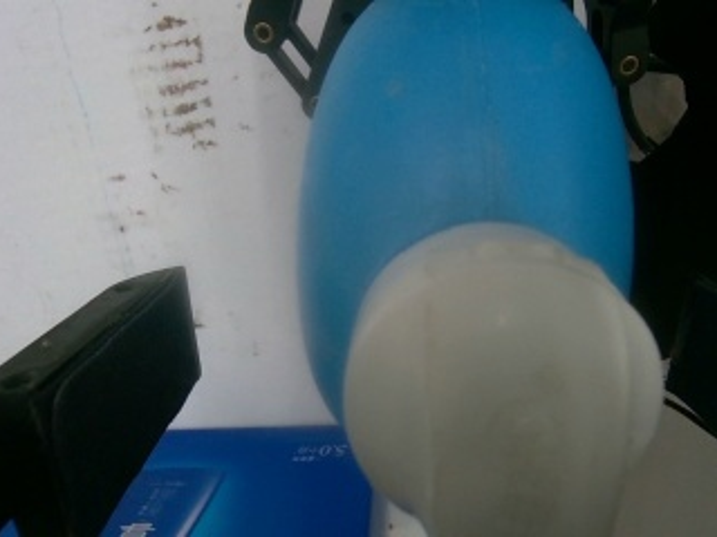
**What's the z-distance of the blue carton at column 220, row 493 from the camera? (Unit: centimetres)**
28.5 cm

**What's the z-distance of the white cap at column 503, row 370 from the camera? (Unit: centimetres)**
5.7 cm

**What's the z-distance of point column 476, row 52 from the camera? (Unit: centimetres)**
7.4 cm

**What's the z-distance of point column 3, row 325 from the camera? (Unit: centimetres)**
33.9 cm

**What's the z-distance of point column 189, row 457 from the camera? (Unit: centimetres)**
32.0 cm

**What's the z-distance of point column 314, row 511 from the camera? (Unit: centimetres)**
26.5 cm

